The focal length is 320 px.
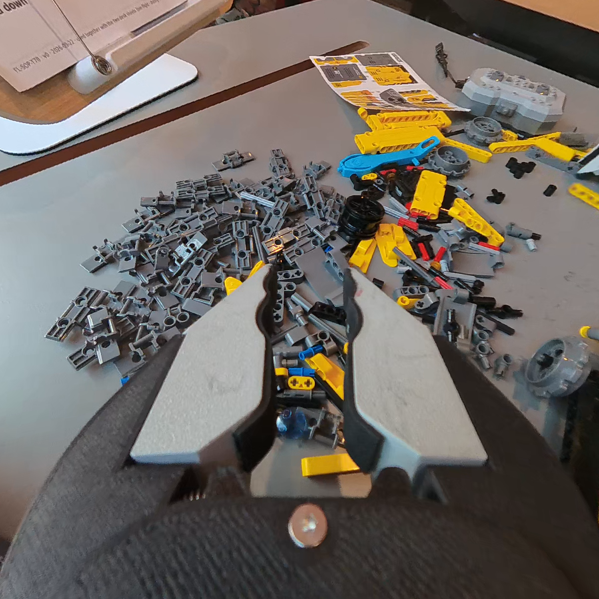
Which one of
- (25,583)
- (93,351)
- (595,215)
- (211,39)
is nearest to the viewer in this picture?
(25,583)

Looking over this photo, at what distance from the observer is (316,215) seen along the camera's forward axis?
258mm

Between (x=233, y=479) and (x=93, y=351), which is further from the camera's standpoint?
(x=93, y=351)

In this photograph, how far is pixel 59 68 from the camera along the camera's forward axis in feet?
0.719

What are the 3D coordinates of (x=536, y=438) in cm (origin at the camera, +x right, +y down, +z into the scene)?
(4.9, 2.8, 6.4)

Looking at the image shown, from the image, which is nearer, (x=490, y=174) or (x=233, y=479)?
(x=233, y=479)

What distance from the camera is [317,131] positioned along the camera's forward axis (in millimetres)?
338

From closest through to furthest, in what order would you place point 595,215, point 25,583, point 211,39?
point 25,583, point 595,215, point 211,39

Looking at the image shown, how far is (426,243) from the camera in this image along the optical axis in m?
0.249

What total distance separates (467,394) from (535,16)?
63.2cm

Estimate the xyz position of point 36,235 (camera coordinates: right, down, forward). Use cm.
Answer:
(-19.2, -4.7, 24.5)

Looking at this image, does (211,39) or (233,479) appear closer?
(233,479)

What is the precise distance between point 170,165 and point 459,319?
27.4 cm

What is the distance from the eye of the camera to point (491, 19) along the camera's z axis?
487 mm

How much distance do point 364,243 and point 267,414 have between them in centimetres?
19.1

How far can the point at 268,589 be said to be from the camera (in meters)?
0.044

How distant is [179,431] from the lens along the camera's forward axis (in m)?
0.069

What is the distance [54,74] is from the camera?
0.712 ft

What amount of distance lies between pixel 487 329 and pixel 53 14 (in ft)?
1.158

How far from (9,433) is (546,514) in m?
0.227

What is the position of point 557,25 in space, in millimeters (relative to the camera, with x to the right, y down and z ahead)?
(356, -379, 430)

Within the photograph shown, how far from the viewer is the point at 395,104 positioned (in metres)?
0.352

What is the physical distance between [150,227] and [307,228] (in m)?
0.118
